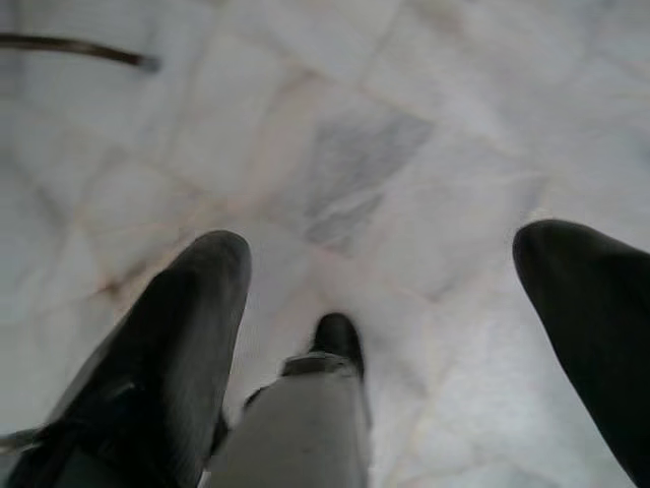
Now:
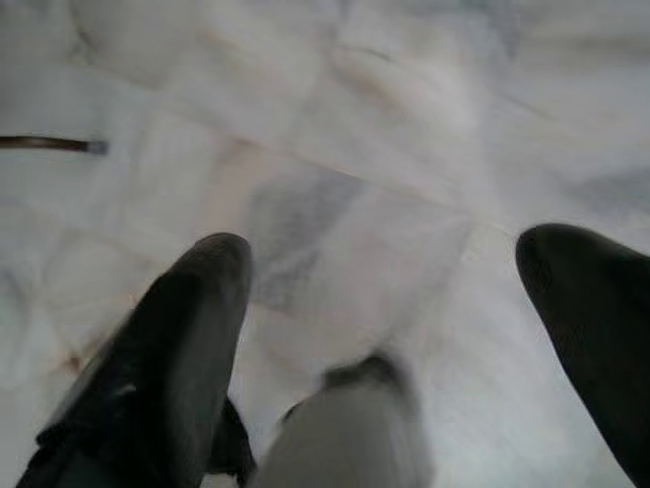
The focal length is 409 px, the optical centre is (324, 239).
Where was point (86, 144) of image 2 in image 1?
[137, 58]
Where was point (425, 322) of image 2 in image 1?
[485, 275]
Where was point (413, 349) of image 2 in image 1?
[471, 300]
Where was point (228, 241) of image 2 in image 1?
on the gripper
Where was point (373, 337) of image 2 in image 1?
[431, 284]
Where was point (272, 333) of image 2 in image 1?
[326, 273]
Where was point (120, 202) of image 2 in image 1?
[167, 126]
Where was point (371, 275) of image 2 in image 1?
[435, 222]
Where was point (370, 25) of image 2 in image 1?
out of view
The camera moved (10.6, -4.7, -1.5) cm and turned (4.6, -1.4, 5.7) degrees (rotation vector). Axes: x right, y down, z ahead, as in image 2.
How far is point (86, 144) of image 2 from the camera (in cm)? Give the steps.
In image 1: (137, 58)
Lens distortion: small
With the camera's turn undone = (137, 58) rotated by (-4.6, 1.4, -5.7) degrees = (140, 116)
Shift in x = 140 − 86 = 54 px
Pixels from centre = 140 − 324 = -184 px
Depth = (focal length × move right − pixels from centre × move ahead) / shift = (409 × 10.6 − (-184) × (-1.5)) / 54 = (4335.4 − 276) / 54 = 4059.4 / 54 = 75.2 cm
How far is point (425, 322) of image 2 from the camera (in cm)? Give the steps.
In image 1: (485, 275)
Lens distortion: small
With the camera's turn undone = (485, 275) rotated by (-4.6, 1.4, -5.7) degrees = (503, 292)
Shift in x = 503 − 425 = 78 px
Pixels from centre = 503 − 324 = 179 px
Depth = (focal length × move right − pixels from centre × move ahead) / shift = (409 × 10.6 − 179 × (-1.5)) / 78 = (4335.4 − (-268.5)) / 78 = 4603.9 / 78 = 59.0 cm
